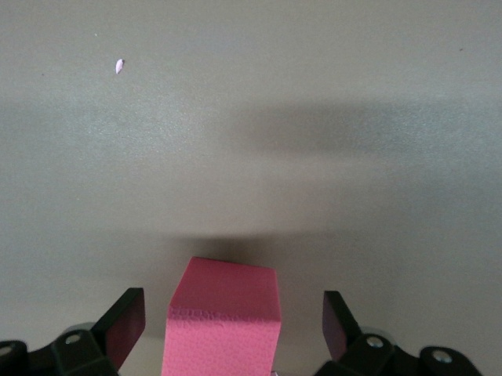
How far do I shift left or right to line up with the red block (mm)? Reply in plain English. Lining my fingers up with the red block takes a sideways move of 5 mm to the left.
